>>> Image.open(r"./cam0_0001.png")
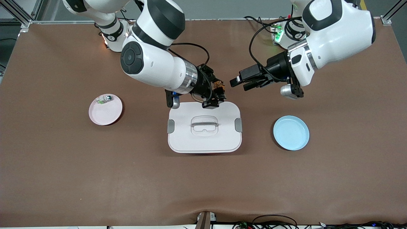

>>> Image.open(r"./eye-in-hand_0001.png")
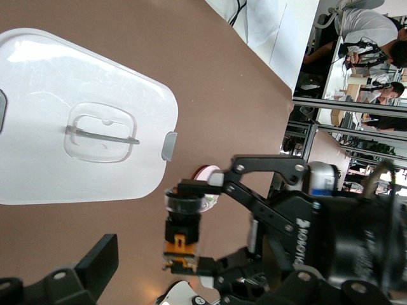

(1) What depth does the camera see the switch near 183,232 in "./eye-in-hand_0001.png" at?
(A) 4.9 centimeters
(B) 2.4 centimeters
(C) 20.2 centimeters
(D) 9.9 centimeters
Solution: C
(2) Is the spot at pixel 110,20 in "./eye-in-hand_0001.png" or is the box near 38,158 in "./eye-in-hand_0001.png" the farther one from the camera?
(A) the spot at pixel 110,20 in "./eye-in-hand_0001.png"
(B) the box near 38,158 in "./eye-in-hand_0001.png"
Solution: A
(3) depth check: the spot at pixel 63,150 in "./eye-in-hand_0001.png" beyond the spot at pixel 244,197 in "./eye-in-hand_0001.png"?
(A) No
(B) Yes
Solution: B
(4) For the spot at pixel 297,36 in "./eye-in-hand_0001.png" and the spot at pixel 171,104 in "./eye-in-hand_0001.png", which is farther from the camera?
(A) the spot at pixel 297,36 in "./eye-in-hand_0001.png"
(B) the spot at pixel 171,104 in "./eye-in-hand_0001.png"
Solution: A
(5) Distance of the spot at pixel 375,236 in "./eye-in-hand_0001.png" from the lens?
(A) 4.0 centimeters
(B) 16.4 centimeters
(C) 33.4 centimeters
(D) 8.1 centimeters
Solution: B
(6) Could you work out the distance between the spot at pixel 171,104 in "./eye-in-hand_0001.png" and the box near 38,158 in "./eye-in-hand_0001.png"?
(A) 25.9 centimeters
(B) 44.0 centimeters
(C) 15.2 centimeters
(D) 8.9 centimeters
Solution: A
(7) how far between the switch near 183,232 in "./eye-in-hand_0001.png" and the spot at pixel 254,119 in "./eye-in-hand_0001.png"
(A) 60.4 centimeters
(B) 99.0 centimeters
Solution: B
